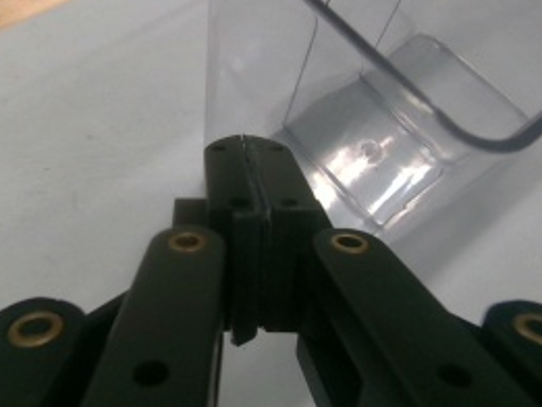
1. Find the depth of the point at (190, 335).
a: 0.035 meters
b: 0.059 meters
b: 0.059 meters
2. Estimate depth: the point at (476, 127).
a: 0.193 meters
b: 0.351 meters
a: 0.193 meters
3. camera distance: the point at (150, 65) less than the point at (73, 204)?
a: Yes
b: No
b: No
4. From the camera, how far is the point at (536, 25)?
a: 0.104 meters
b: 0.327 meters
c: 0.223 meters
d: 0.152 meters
c: 0.223 meters
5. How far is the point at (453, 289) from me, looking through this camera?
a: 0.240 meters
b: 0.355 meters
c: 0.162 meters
c: 0.162 meters
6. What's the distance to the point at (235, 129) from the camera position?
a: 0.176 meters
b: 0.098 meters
a: 0.176 meters
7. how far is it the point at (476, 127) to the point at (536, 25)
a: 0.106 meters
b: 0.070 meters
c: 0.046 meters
b: 0.070 meters
